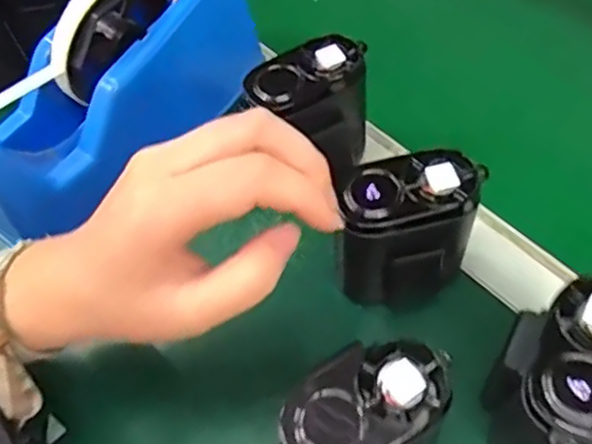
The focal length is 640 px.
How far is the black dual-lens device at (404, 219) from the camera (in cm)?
31.8
